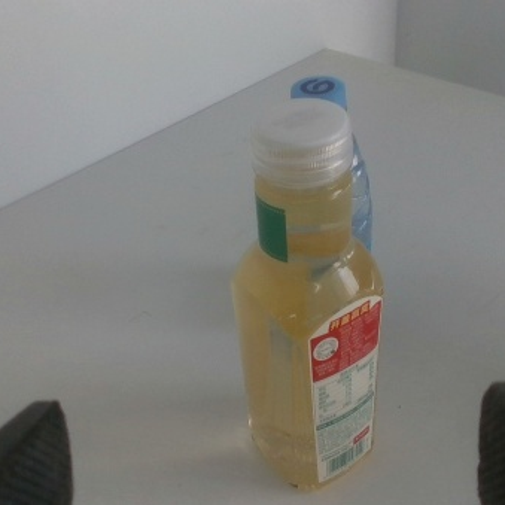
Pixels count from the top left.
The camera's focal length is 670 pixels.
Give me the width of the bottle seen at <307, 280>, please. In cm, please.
6.6 cm
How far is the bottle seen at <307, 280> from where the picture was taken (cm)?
27.6 cm
